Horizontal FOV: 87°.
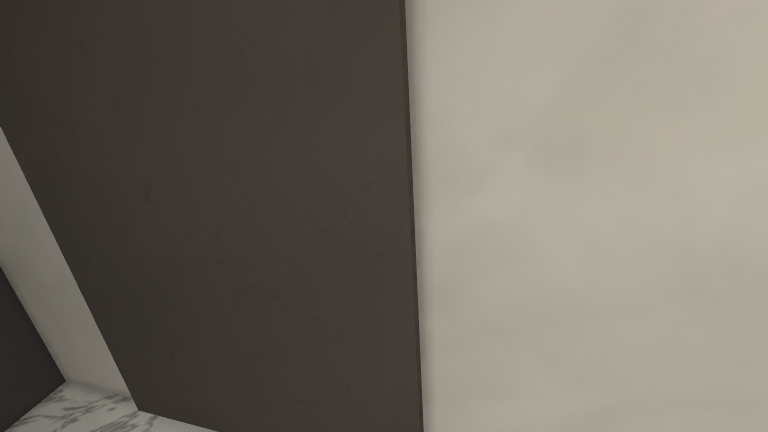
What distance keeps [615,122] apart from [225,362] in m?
1.200

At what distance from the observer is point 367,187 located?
2.712 feet

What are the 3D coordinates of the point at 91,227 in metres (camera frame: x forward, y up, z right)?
(1.144, -0.032, -0.823)

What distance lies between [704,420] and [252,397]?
1199 millimetres

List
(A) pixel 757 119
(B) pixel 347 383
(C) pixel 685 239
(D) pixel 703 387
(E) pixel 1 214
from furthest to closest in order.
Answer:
(E) pixel 1 214 > (B) pixel 347 383 > (D) pixel 703 387 > (C) pixel 685 239 > (A) pixel 757 119

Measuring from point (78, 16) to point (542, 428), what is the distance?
1456 millimetres

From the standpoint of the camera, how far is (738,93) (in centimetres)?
63.8

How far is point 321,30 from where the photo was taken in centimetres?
71.5

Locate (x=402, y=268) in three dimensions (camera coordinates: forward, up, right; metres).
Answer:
(0.890, -0.115, 0.041)

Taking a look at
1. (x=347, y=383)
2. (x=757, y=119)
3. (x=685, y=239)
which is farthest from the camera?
(x=347, y=383)

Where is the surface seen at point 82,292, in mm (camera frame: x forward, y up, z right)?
(1301, -245, -966)

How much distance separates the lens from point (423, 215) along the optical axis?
35.30 inches

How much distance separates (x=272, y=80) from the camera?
78.4cm

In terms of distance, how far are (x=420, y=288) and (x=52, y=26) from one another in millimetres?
1003

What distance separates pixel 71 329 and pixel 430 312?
144.2 centimetres

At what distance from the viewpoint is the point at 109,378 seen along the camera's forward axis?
1646mm

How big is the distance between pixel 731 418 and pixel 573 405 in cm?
31.7

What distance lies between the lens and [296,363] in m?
1.142

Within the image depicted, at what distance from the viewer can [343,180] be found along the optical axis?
32.91 inches

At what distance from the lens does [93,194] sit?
1.080 m

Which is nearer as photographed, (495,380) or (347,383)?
(495,380)

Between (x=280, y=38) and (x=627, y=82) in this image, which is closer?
(x=627, y=82)

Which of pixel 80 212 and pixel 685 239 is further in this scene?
pixel 80 212
